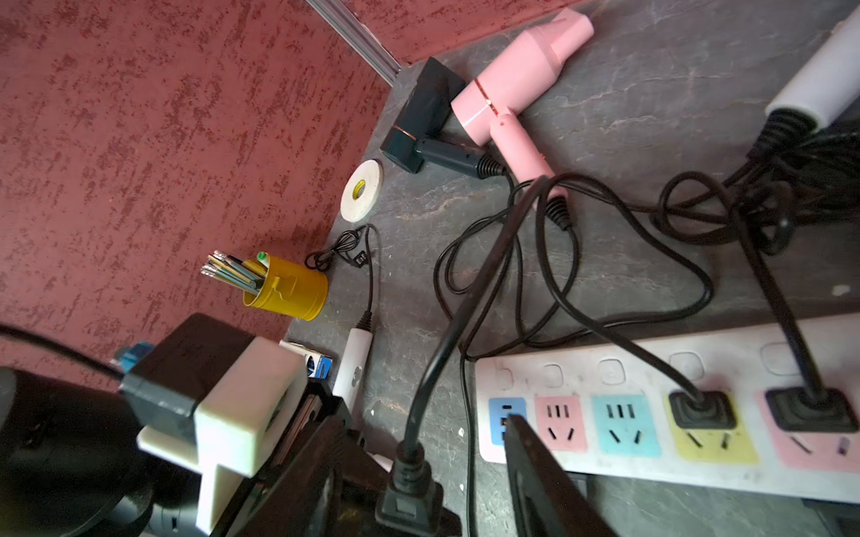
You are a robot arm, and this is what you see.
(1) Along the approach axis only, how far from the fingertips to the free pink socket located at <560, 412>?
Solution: about 3.7 inches
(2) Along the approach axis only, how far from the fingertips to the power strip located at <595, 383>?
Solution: about 3.8 inches
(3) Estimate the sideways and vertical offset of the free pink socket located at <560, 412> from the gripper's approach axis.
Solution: 4.0 inches right, 4.2 inches down
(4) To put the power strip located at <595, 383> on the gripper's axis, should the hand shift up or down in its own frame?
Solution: down
